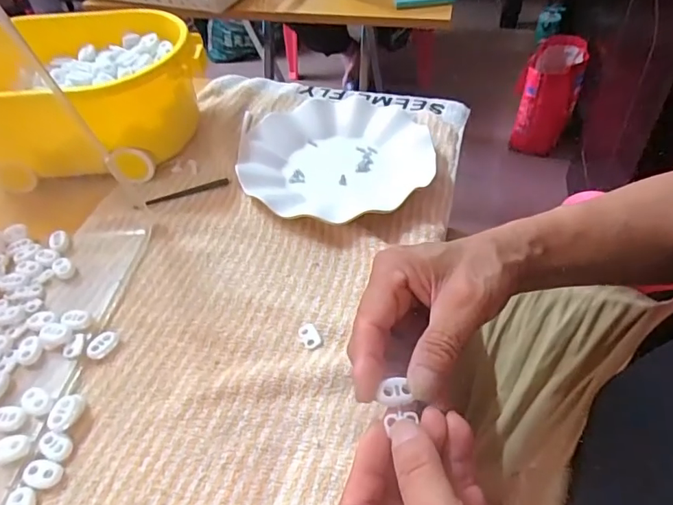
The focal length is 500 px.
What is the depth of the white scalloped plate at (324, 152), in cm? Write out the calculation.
Opposite edges: (235, 166), (436, 154)
Real size ≈ 19.7 cm
Size in the image = √((436 - 235)² + (166 - 154)²) = 201 px
Depth = focal length × real size / size in the image = 500 × 19.7 / 201 = 49.0 cm
